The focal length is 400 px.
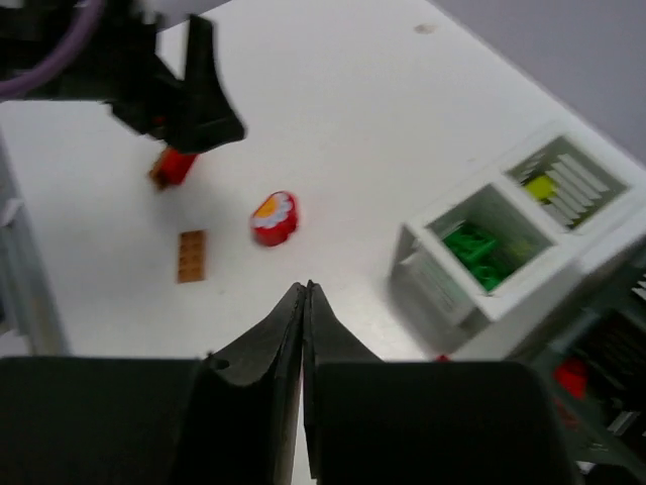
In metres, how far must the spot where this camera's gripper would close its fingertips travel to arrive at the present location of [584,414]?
0.235

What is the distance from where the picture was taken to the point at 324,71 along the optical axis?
0.603 m

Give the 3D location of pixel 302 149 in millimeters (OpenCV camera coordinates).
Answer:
(-29, -136, 541)

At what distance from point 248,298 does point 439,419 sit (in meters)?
0.434

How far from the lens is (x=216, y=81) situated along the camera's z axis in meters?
0.312

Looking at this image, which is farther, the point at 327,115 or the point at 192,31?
the point at 327,115

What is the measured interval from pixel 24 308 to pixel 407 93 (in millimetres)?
573

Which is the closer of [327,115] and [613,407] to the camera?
[613,407]

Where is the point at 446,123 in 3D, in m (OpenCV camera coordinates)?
(0.170, -0.172, 0.544)

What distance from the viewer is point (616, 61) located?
0.461m

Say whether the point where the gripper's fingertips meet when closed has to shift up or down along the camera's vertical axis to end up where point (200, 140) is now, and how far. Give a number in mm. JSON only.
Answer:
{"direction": "up", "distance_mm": 107}

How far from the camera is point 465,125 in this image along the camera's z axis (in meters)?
0.540

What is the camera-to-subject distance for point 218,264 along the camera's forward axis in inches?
18.63

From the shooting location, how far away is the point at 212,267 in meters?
0.472

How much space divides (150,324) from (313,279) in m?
0.191

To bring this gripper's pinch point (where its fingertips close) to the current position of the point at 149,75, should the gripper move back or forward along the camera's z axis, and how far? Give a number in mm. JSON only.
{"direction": "forward", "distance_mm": 141}

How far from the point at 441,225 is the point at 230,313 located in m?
0.248

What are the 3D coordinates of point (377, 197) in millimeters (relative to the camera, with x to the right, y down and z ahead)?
(68, -64, 499)

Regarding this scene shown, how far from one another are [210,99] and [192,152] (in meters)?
0.045

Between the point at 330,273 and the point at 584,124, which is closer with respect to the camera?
the point at 330,273

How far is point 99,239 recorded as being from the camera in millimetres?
499

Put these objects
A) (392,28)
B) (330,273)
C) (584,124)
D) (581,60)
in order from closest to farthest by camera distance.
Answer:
1. (330,273)
2. (581,60)
3. (584,124)
4. (392,28)

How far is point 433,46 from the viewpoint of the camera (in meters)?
0.610

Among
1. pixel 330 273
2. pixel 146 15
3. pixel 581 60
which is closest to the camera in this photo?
pixel 146 15

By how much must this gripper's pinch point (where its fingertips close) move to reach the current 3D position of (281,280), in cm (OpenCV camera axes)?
(-4.3, 2.0, 31.0)

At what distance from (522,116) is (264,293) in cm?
42.2

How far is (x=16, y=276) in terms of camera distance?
0.488m
